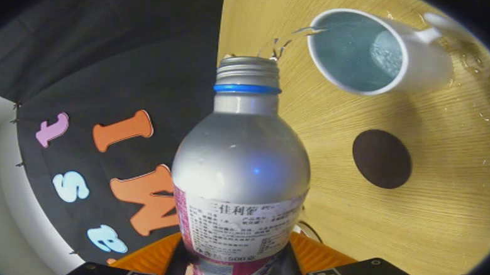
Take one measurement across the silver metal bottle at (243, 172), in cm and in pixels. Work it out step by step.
Actual size ≈ 6.0 cm
Edges: (173, 181), (309, 164)
Apparent size = √((309 - 173)² + (181 - 164)²) = 137 px
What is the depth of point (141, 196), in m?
0.69
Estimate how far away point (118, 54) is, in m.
0.57
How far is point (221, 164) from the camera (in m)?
0.08
